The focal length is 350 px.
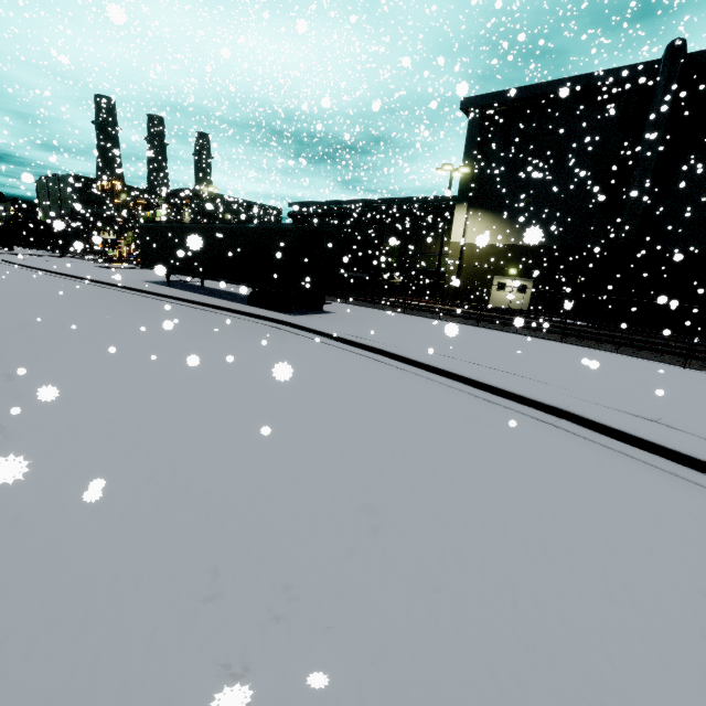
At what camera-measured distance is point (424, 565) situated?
125 inches

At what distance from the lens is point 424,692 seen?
2225 millimetres

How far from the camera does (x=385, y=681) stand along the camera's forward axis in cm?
225

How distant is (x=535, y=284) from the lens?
89.9ft

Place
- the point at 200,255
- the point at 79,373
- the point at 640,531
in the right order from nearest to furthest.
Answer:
the point at 640,531
the point at 79,373
the point at 200,255

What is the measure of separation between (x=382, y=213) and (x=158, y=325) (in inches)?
1464

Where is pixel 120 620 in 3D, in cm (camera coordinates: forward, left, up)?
(248, 163, -188)

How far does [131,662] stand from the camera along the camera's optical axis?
87.8 inches

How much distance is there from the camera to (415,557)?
324cm

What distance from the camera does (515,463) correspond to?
5070mm

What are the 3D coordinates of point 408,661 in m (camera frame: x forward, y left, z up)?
(2.38, -0.38, -2.08)

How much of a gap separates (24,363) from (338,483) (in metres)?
7.50

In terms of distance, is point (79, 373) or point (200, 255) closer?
point (79, 373)

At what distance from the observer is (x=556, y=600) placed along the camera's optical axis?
2.93 meters

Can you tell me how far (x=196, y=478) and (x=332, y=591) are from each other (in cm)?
212

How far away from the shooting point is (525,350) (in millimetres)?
11930

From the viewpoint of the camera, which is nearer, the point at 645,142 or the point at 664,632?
the point at 664,632

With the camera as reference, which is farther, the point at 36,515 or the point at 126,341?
the point at 126,341

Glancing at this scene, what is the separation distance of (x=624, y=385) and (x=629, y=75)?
24.5m

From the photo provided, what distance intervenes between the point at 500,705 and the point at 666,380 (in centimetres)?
1071

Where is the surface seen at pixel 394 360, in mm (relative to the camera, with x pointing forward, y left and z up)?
(9992, -1171, -203)

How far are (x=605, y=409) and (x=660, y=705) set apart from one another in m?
5.61

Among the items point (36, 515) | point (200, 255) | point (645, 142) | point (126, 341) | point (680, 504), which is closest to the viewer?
point (36, 515)
